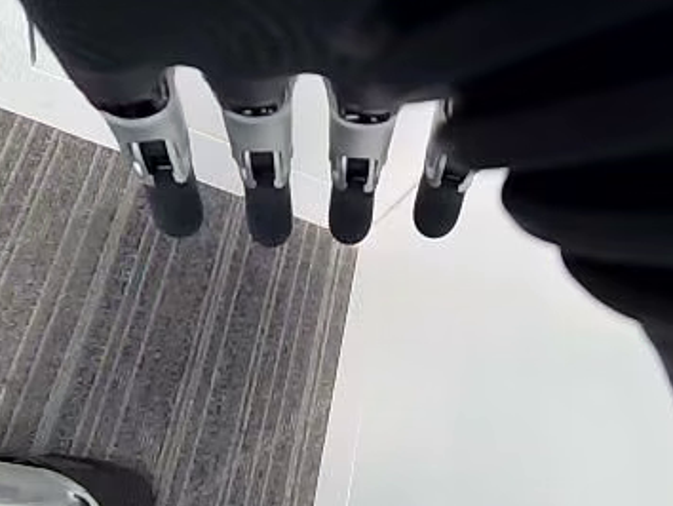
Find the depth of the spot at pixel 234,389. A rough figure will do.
around 59 centimeters
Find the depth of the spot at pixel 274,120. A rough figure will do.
around 14 centimeters
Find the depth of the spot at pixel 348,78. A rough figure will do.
around 8 centimeters
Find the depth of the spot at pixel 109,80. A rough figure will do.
around 9 centimeters
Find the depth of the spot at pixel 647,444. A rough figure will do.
around 25 centimeters
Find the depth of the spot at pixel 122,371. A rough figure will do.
around 55 centimeters
